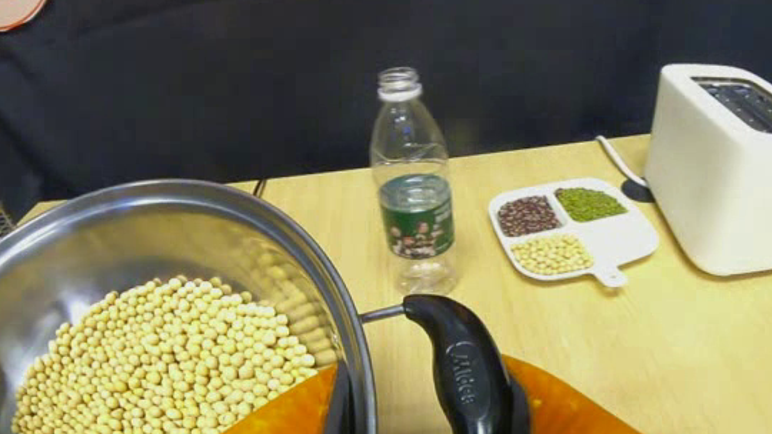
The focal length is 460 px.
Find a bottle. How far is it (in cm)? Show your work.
Position in the image: (406, 136)
Endpoints: (377, 185), (446, 176)
Apparent size = √((446 - 377)² + (185 - 176)²) = 70 px
True size ≈ 5.3 cm
Distance from the camera = focal length × true size / apparent size = 460 × 5.3 / 70 = 34.8 cm
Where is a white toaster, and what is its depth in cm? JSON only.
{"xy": [744, 147], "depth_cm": 28.8}
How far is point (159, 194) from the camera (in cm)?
21.0
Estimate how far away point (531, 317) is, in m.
0.359
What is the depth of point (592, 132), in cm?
70.4
